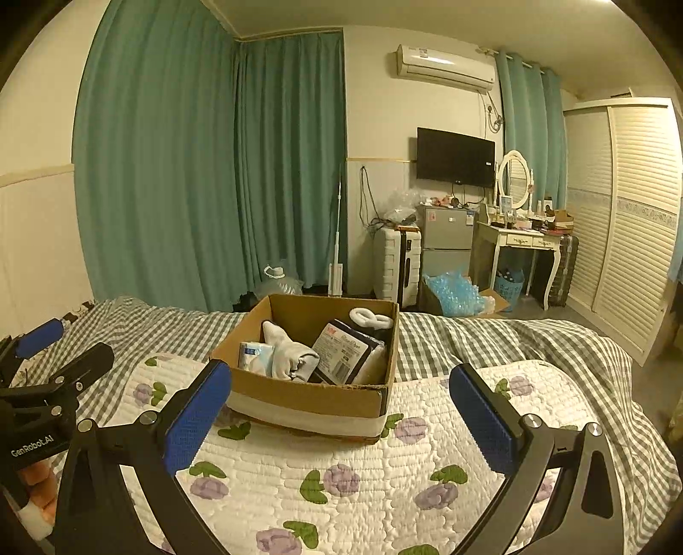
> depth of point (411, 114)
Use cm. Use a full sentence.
Point (411, 114) lies at roughly 172.0 cm from the camera.
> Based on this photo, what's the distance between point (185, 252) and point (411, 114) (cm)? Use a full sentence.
The estimated distance from point (411, 114) to point (185, 252) is 190.2 cm.
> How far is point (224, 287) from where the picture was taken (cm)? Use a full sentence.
Point (224, 287) is at a depth of 177.5 cm.
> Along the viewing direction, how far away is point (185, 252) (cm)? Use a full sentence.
In this image, the depth of point (185, 252) is roughly 128.8 cm.
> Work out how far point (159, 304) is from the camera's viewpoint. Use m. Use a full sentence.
The distance between the lens and point (159, 304) is 1.056 m.
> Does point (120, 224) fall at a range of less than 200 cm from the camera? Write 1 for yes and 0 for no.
1
